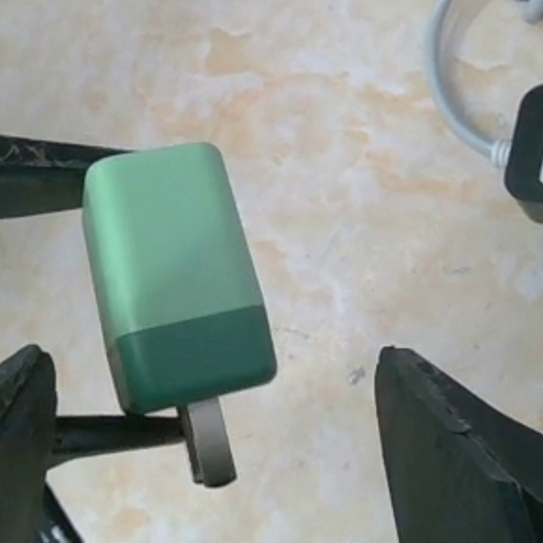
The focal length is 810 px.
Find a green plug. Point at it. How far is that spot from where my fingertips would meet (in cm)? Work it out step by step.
Where the fingertips would meet: pixel (220, 359), depth ≈ 14.9 cm
Green plug: pixel (190, 345), depth ≈ 13.6 cm
Forward = object depth − fingertip depth = 13.6 − 14.9 = -1.3 cm
Right of the fingertips ≈ -0.5 cm
Down from the fingertips ≈ -0.4 cm
Distance = √(forward² + right² + down²) = √((-1.3)² + (-0.5)² + (-0.4)²) = 1.4 cm
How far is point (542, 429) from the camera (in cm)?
31.3
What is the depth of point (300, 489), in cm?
36.1
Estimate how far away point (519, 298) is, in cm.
33.2
